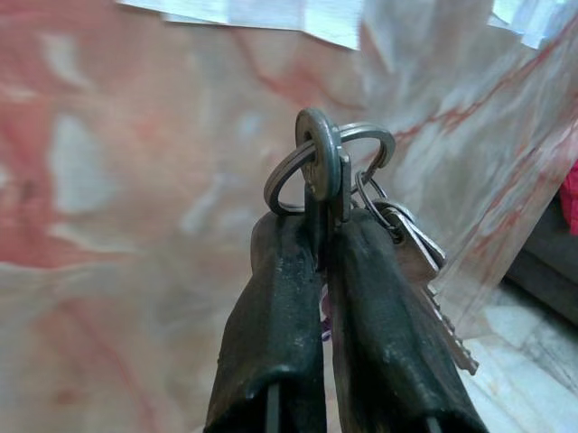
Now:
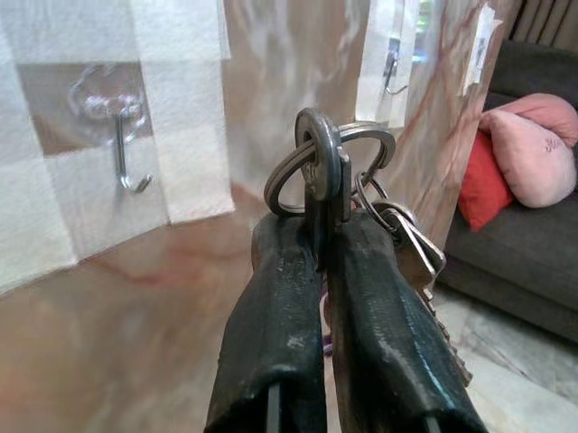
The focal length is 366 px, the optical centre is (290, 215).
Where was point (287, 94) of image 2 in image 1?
out of view
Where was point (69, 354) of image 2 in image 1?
[192, 116]
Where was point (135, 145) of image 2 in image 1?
out of view
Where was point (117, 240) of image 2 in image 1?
[254, 19]
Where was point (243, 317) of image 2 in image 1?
on the gripper
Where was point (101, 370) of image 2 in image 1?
[211, 150]
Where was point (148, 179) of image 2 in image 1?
out of view
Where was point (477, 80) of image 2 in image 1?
out of view
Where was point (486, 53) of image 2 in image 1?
out of view
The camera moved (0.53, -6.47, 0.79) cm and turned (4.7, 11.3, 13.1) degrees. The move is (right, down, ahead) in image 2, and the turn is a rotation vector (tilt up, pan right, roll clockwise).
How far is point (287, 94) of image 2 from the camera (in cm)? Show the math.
In image 1: out of view, so can't triangulate
Estimated depth ~ 17.9 cm
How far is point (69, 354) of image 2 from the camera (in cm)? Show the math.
In image 1: (192, 116)
Lens distortion: small
Corrected for the turn = (192, 116) rotated by (-4.7, -11.3, -13.1) degrees = (94, 175)
Parallax in y = 175 - 354 = -179 px
Pixels from centre = 175 - 215 = -40 px
Depth = (focal length * move down - pixels from centre * move ahead) / parallax = (366 * (-6.47) - (-40) * 0.79) / (-179) = (-2368.02 - (-31.6)) / (-179) = -2336.42 / (-179) = 13.1 cm
